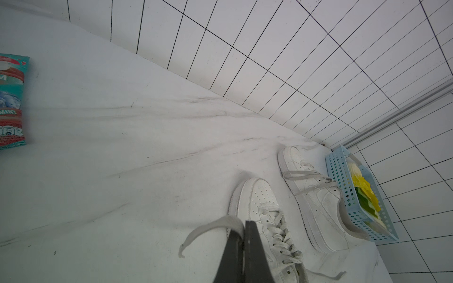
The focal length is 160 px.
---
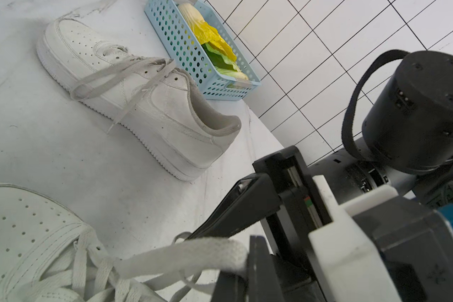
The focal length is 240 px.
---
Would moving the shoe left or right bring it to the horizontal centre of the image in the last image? right
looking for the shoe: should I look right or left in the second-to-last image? right
